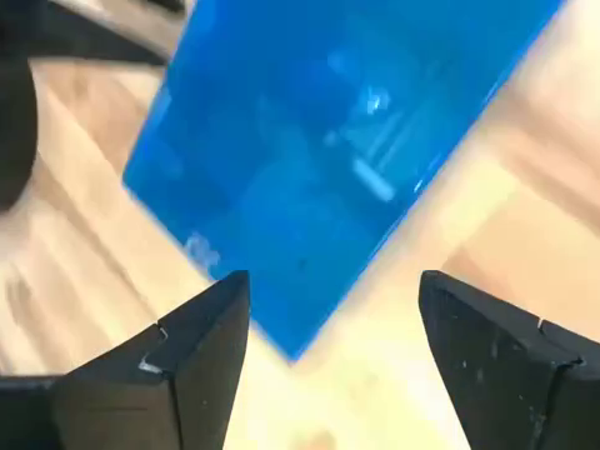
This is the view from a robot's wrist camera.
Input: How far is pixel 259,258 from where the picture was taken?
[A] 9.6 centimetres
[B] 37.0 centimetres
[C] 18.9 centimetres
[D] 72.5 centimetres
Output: [C] 18.9 centimetres
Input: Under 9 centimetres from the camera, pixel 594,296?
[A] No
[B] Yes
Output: [A] No
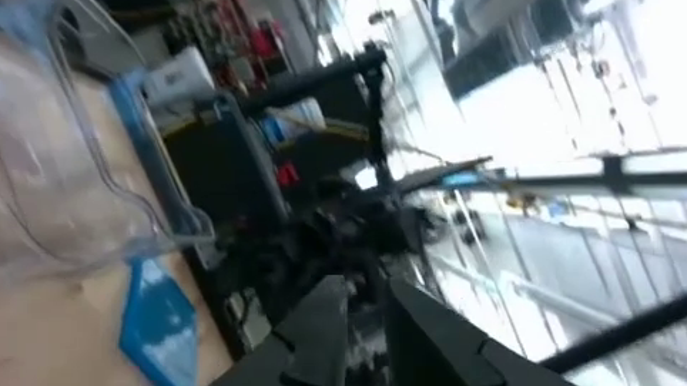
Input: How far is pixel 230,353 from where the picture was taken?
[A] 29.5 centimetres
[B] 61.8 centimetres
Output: [B] 61.8 centimetres
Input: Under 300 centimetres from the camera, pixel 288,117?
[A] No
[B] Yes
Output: [B] Yes
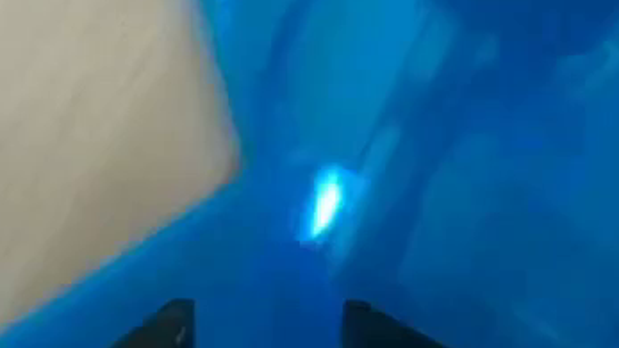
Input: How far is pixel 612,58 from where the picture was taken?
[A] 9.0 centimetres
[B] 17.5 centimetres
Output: [B] 17.5 centimetres
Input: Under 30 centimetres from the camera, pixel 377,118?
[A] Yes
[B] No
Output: [A] Yes
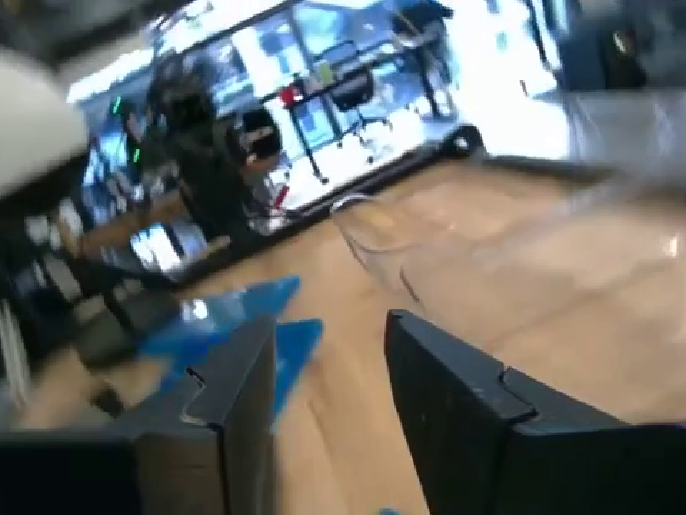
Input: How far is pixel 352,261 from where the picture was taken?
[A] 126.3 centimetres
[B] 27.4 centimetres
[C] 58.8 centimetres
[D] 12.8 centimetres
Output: [C] 58.8 centimetres
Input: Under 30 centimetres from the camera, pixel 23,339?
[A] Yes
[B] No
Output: [B] No
